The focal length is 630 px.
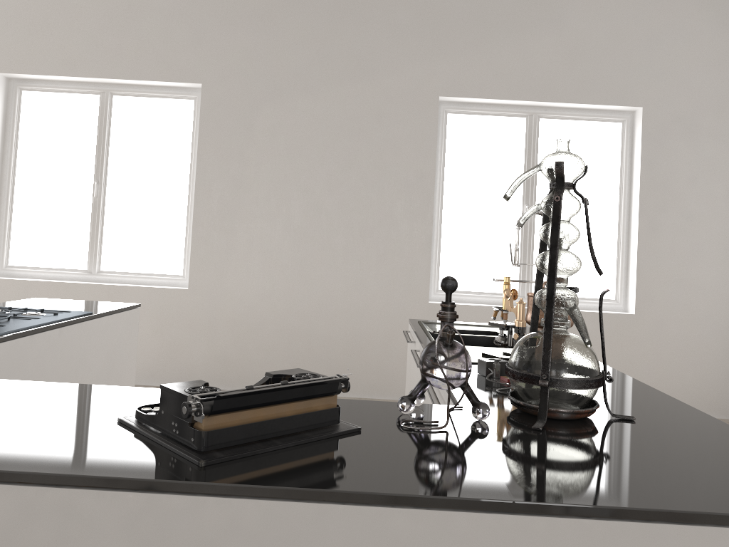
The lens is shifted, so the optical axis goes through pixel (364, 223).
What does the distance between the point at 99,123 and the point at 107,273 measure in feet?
4.39

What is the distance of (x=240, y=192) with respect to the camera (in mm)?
5391

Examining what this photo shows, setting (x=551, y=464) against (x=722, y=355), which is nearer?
(x=551, y=464)

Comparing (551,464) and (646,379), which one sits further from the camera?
(646,379)

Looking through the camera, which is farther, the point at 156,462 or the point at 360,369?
the point at 360,369

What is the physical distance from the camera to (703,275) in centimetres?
533

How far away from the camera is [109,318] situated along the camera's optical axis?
9.86 feet

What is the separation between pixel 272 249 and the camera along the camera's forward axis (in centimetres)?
537

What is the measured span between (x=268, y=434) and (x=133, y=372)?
2.49 metres

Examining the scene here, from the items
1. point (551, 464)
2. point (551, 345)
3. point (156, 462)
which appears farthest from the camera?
point (551, 345)

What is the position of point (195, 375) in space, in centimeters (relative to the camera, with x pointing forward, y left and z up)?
(533, 143, -129)

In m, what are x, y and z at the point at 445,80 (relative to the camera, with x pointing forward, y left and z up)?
(5.42, -0.70, 1.23)

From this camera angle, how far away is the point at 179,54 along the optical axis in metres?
5.44

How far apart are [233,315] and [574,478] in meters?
4.55

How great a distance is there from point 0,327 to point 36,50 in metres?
4.00

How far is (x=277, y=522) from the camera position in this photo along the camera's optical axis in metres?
0.94

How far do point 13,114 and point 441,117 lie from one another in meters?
3.80

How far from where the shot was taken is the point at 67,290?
17.6 feet

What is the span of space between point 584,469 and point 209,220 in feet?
15.2

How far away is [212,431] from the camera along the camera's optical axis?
1.06 meters

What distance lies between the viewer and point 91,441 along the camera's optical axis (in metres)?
1.10

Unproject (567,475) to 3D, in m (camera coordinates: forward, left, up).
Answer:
(1.06, -0.34, -0.43)

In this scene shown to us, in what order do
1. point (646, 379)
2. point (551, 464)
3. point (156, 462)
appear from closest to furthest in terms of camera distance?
point (156, 462)
point (551, 464)
point (646, 379)
